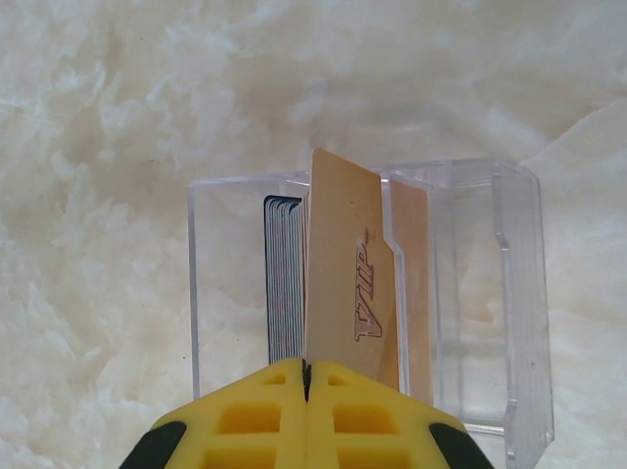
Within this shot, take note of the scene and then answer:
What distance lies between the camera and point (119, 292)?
0.230 meters

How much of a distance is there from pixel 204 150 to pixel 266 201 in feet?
0.347

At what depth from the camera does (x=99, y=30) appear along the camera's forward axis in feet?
0.796

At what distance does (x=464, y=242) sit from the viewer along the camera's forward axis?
0.164m

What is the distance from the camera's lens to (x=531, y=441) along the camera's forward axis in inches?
6.00

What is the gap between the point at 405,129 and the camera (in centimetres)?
17.4

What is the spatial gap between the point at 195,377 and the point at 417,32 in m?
0.202

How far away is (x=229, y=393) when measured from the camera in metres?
0.073

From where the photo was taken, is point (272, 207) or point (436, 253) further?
point (436, 253)

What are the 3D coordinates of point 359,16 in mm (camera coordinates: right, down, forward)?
(21, -102, 182)

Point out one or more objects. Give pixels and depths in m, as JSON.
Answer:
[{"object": "gold card", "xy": [344, 265], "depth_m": 0.108}]

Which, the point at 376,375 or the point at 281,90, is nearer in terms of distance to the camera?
the point at 376,375

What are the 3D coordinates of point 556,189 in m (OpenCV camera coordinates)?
(0.094, -0.018, 0.152)

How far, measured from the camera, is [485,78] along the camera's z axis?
0.163 meters

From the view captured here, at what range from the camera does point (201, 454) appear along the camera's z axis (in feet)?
0.183

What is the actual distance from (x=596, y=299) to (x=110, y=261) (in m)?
0.244

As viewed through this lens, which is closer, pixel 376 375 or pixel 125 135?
pixel 376 375

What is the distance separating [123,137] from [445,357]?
21.3 cm
